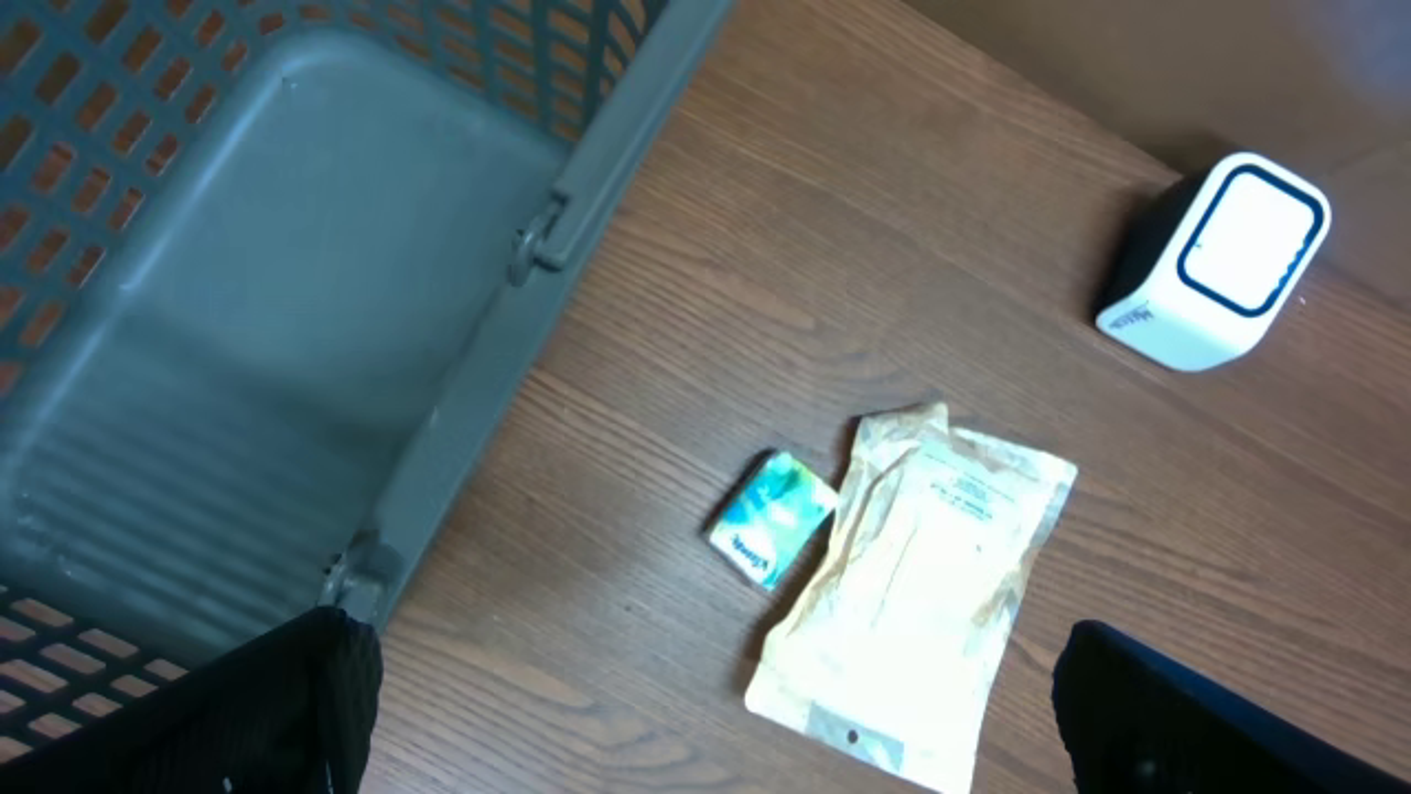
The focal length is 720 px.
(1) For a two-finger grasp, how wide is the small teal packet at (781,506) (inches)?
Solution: 2.0 inches
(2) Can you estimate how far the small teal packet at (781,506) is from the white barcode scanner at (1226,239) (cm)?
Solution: 33.7 centimeters
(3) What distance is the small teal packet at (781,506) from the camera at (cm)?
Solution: 44.0 centimeters
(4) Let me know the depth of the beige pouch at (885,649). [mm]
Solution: 436 millimeters
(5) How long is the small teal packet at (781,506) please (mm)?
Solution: 73 millimeters
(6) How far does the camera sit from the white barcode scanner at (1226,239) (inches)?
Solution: 18.1 inches
